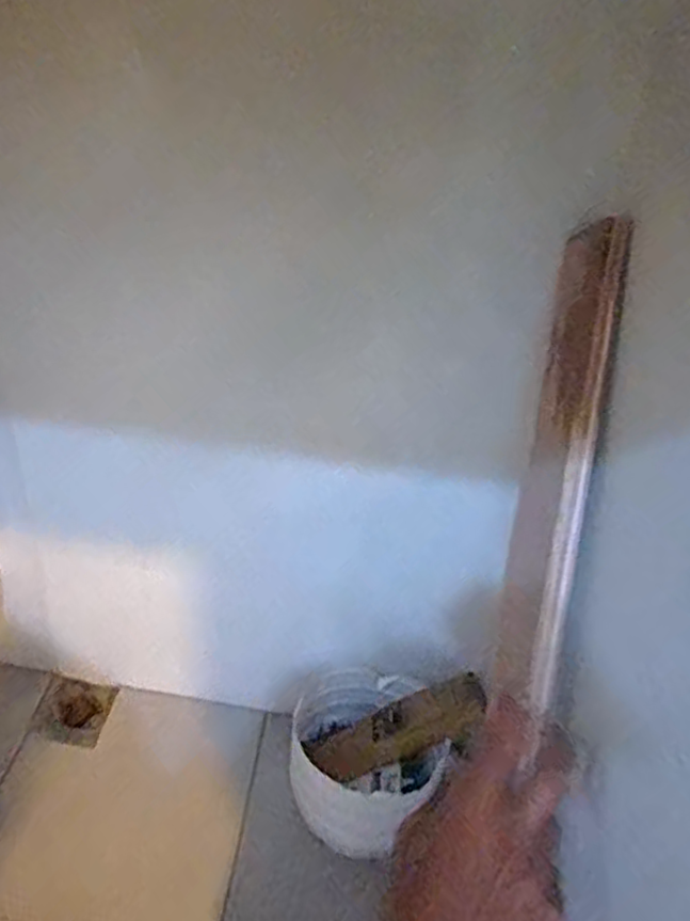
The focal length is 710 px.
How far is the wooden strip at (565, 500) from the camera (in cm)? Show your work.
Edge pixels: (603, 218), (517, 698)
True size ~ 36.6 cm
Size in the image = sqrt((603 - 517)**2 + (698 - 218)**2) = 488 px
Depth = focal length * true size / size in the image = 710 * 36.6 / 488 = 53.2 cm
